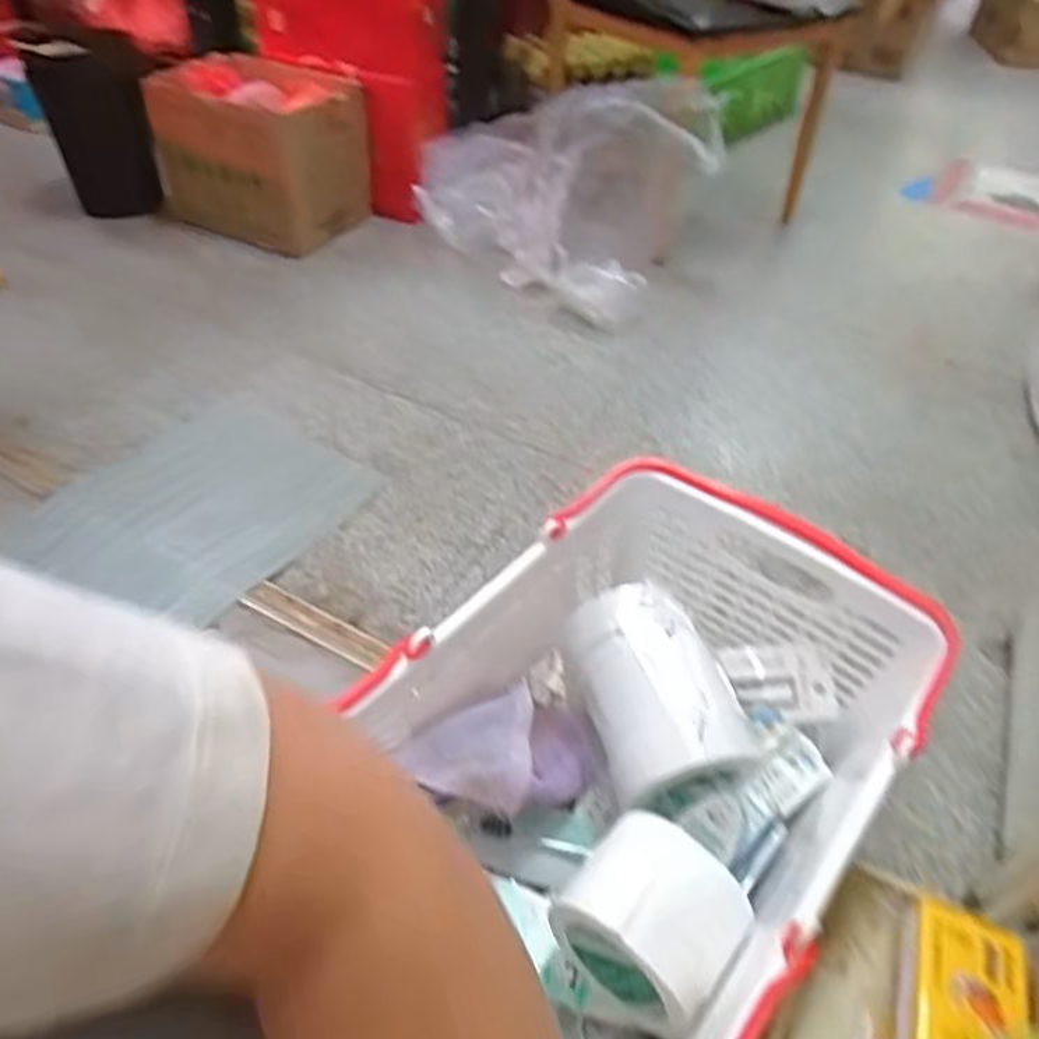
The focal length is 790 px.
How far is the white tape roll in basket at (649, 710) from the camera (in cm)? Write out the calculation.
Opposite edges: (614, 589), (693, 786)
Real span ≈ 17.6 cm
Apparent span = sqrt((693 - 614)^2 + (786 - 589)^2) = 212 px
Depth = focal length * real span / apparent span = 790 * 17.6 / 212 = 65.6 cm
